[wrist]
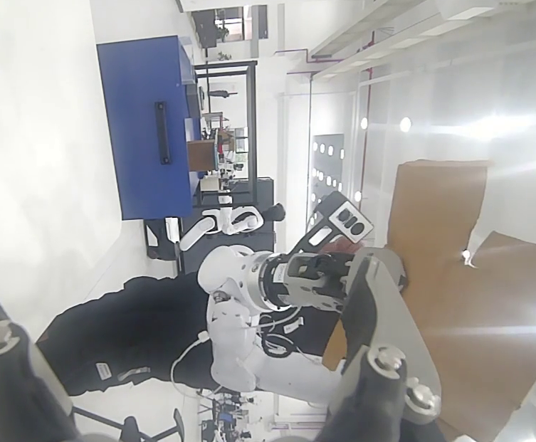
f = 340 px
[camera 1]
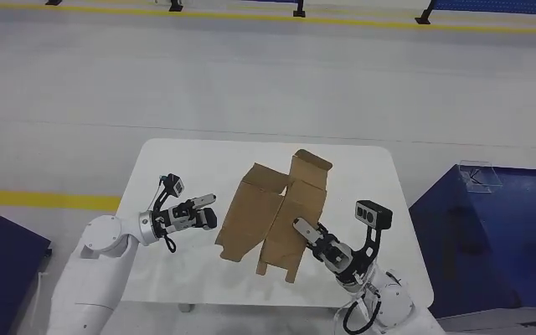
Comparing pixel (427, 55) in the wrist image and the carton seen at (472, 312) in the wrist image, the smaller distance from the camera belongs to the carton seen at (472, 312) in the wrist image.
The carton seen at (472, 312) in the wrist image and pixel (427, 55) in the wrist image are 7.42 m apart.
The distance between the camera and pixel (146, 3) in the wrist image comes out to 3.98 m.
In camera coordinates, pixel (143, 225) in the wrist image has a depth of 3.60 m.
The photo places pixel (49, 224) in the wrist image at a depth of 0.40 m.
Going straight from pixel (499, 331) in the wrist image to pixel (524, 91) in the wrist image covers 6.19 m.
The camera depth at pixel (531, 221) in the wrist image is 5.10 m.
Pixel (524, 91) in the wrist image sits 5.21 m from the camera.
